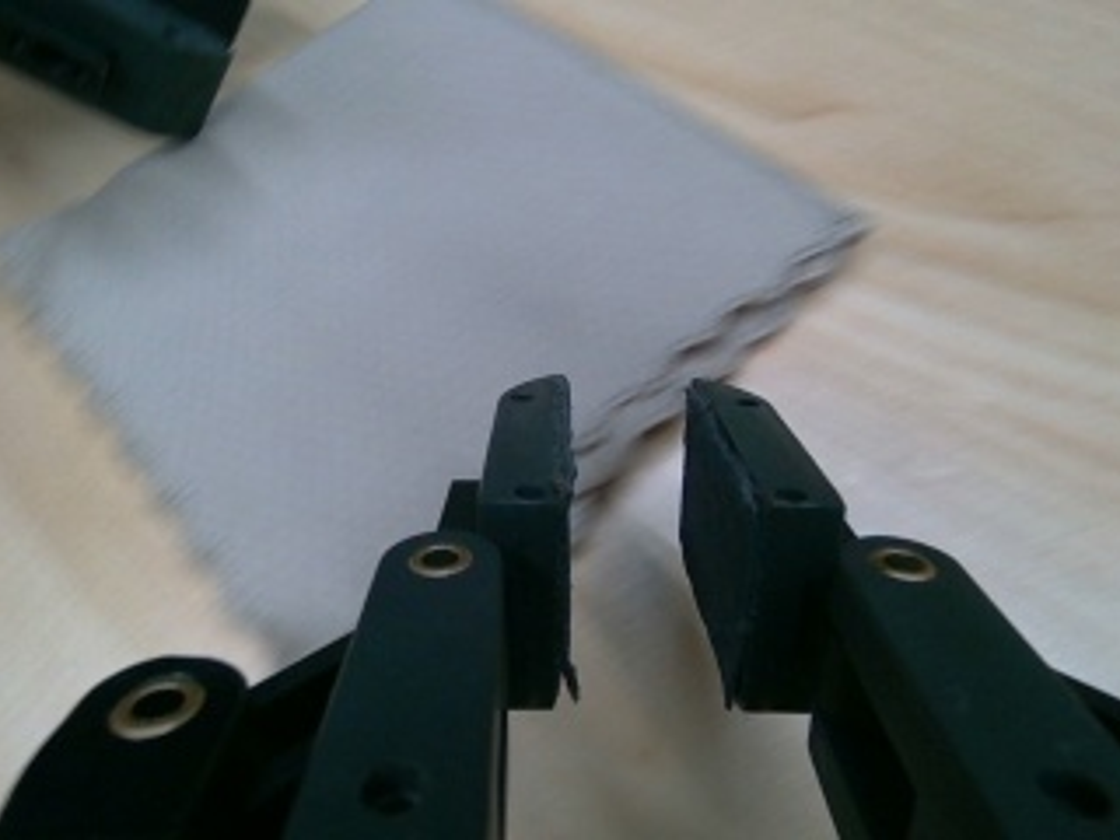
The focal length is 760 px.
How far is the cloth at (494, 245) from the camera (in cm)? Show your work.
Physical size ≈ 13.2 cm
Edge pixels: (160, 481), (683, 112)
Size in pixels = √((683 - 160)² + (481 - 112)²) = 640 px
Depth = focal length × physical size / size in pixels = 760 × 13.2 / 640 = 15.7 cm
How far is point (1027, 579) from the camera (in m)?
0.114
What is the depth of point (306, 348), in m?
0.145
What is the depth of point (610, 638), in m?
0.116
